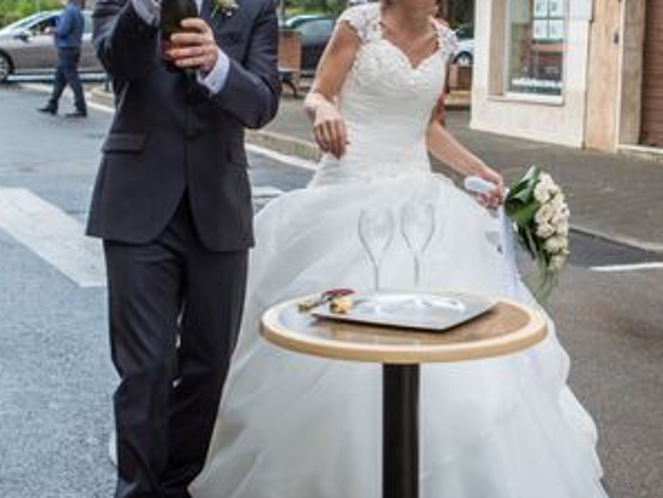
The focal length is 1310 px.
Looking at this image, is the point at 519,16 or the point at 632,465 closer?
the point at 632,465

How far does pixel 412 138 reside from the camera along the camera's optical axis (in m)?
4.43

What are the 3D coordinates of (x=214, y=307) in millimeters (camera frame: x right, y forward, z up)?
(-345, 3966, -173)

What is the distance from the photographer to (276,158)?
48.3 ft

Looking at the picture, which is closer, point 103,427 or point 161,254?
point 161,254

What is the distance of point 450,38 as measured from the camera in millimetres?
4691

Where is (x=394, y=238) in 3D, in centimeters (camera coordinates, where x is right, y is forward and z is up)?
(19, 402, 3)

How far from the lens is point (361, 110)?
4437mm

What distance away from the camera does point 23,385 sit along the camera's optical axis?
581cm

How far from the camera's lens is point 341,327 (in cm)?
319

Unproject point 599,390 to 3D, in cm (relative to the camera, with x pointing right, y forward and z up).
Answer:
(118, 579, -62)

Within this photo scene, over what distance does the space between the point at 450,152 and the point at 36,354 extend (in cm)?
259

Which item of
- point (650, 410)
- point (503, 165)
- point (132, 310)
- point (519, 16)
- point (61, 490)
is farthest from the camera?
point (519, 16)

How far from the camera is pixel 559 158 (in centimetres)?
1468

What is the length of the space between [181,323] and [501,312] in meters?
1.11

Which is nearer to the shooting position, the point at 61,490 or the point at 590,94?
the point at 61,490

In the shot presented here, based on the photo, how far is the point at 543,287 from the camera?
4453 millimetres

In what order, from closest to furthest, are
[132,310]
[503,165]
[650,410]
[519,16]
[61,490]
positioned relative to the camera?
1. [132,310]
2. [61,490]
3. [650,410]
4. [503,165]
5. [519,16]

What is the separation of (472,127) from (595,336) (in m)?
11.7

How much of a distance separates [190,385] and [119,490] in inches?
15.2

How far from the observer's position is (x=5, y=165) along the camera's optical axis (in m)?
13.7

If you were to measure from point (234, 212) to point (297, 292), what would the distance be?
1.02ft

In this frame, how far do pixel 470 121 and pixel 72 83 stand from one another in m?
5.92
